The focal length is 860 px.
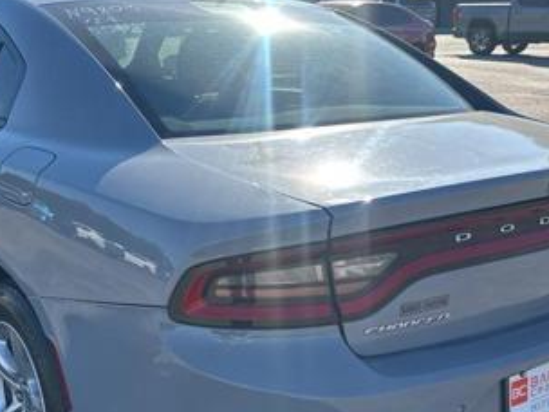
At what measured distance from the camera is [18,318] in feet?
8.17

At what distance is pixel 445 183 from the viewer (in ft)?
6.98

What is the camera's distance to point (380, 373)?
1967mm

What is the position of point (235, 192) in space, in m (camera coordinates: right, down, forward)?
(-0.09, -0.03, 2.05)

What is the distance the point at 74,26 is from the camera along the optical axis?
286 centimetres

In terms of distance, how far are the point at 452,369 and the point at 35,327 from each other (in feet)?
3.87

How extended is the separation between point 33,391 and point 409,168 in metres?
1.32

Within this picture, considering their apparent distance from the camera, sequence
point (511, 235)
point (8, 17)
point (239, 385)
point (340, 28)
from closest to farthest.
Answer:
point (239, 385) < point (511, 235) < point (8, 17) < point (340, 28)

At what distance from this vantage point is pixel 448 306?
210cm

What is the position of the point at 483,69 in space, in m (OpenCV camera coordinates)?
(5.16, -3.34, 22.03)

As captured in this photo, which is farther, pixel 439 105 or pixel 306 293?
pixel 439 105

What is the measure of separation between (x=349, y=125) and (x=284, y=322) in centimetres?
100

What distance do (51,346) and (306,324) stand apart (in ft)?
2.70

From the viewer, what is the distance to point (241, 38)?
3.10 m

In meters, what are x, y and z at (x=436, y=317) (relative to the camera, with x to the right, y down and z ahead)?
(0.39, 0.27, 2.08)

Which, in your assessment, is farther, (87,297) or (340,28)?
(340,28)

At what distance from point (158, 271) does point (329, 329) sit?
417 millimetres

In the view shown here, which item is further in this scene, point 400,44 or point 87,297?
point 400,44

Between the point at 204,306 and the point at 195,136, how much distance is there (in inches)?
28.2

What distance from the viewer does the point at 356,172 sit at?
219 centimetres

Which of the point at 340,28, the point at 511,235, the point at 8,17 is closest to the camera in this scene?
the point at 511,235

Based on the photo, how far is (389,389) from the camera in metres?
1.95

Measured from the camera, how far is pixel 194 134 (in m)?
2.52
